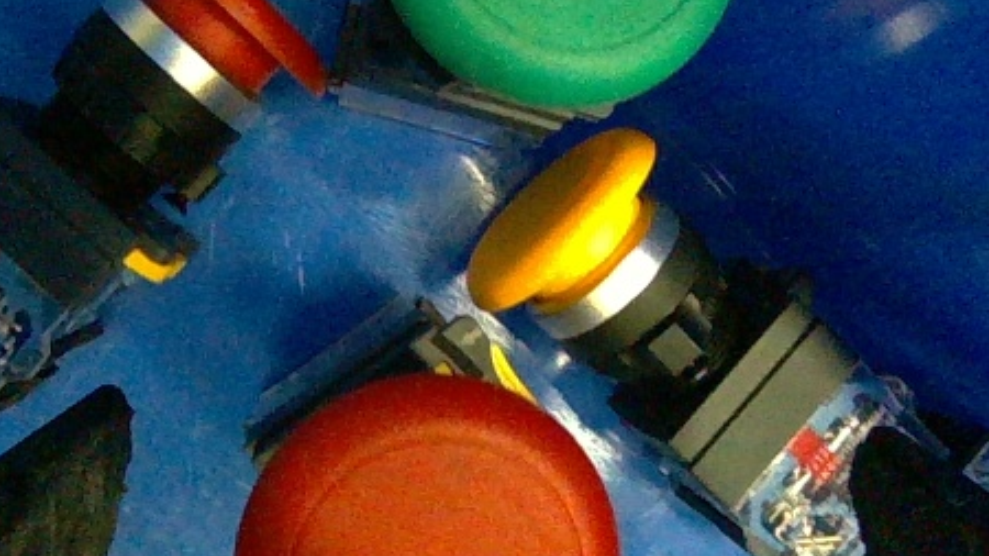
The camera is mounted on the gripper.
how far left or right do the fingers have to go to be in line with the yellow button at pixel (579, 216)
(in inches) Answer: Right by 0.6 in.
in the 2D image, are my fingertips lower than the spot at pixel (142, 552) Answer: No.
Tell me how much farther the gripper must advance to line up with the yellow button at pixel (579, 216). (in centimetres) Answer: About 3.3 cm.
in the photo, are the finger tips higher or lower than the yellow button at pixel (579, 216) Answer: Lower.
